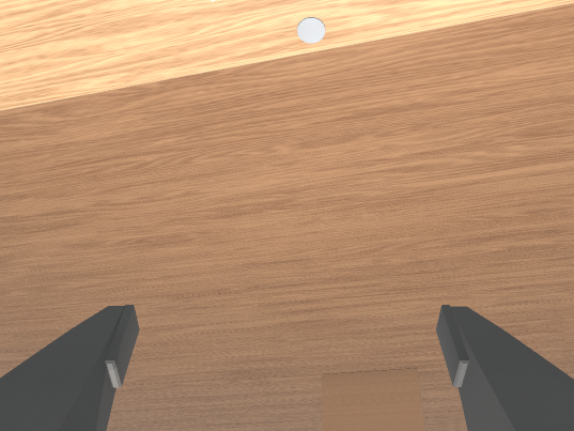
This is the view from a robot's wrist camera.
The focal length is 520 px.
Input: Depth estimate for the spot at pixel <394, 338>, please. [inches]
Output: 96.9 in
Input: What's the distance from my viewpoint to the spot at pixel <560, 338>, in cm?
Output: 239.6 cm
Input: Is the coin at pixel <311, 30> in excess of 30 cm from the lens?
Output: yep
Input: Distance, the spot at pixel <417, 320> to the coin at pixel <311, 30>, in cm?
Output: 204.8 cm
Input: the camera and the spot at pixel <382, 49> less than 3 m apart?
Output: yep
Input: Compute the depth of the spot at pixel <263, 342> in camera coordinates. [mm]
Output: 2549 mm
